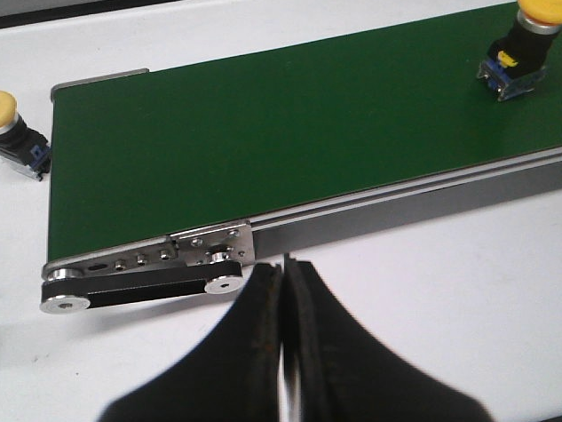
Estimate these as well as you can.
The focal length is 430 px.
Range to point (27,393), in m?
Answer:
0.305 m.
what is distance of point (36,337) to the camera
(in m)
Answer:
Around 0.323 m.
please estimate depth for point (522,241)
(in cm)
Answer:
It's roughly 34.6 cm from the lens.
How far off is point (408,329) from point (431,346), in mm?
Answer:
I get 18 mm.
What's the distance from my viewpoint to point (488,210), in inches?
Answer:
14.2 in or so.
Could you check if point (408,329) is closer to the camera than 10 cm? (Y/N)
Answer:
N
